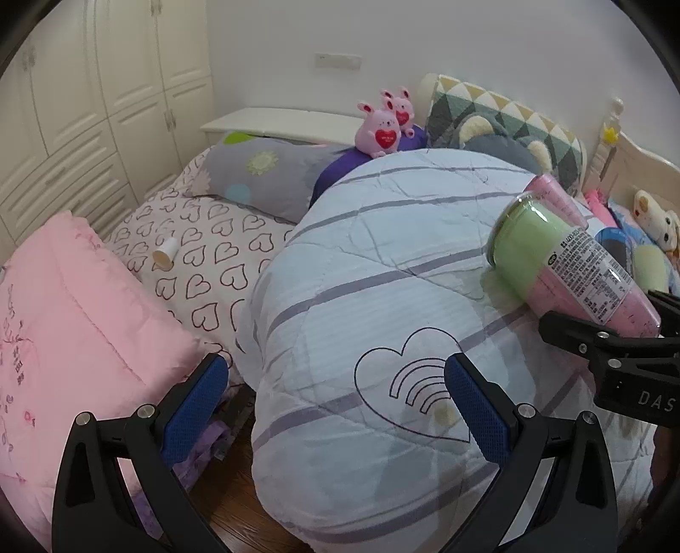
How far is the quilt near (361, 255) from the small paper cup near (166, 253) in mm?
764
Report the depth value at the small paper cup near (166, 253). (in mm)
702
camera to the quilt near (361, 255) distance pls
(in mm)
175
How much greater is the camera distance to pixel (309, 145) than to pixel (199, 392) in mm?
867
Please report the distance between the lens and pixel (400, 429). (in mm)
105
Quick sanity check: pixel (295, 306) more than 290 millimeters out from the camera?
nope
